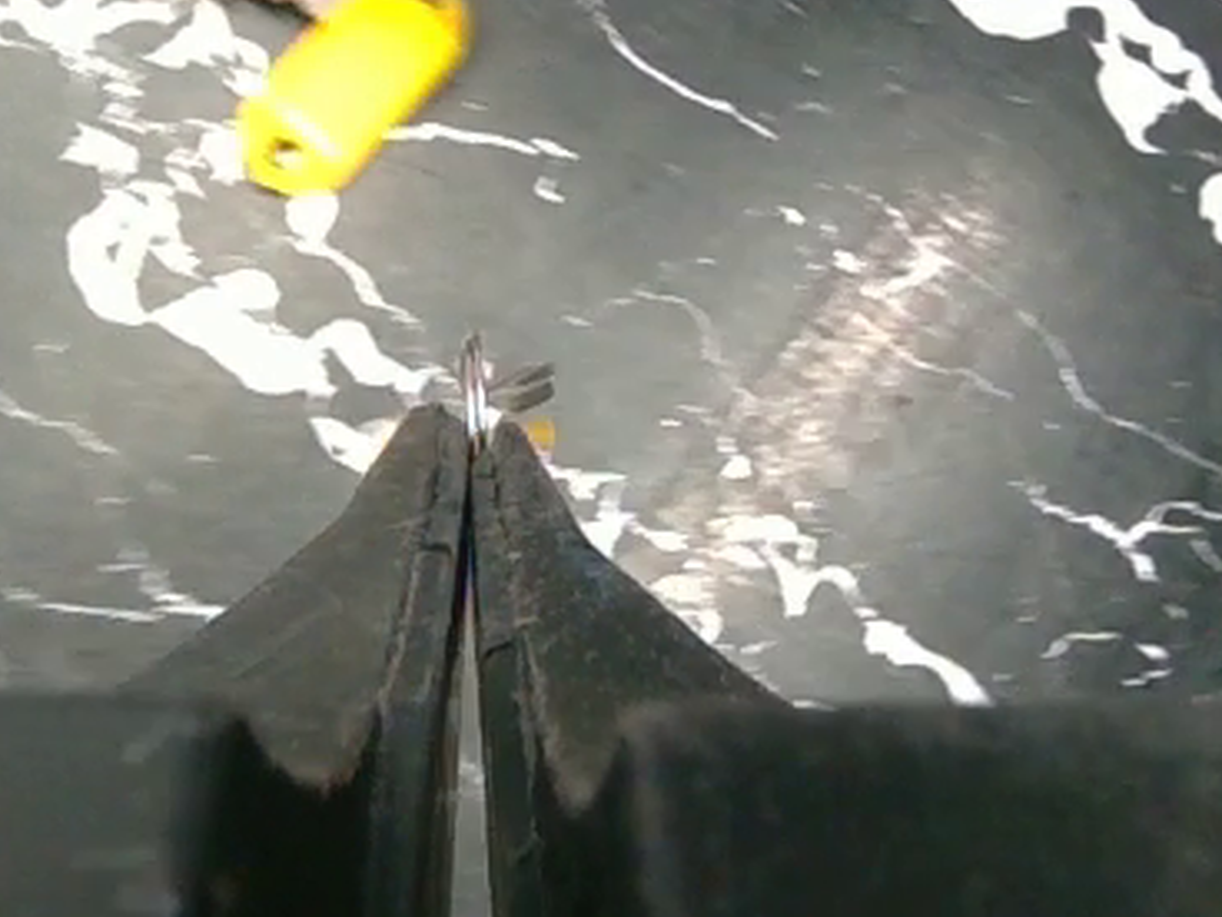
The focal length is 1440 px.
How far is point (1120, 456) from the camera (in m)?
0.27
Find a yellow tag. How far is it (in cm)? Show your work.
Position in the image: (373, 58)
Endpoints: (303, 36), (396, 126)
Apparent size = sqrt((396 - 303)^2 + (126 - 36)^2) = 129 px
Actual size ≈ 2.3 cm
Distance = focal length * actual size / apparent size = 1440 * 2.3 / 129 = 25.7 cm
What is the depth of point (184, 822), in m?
0.03
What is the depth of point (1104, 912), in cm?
3.1
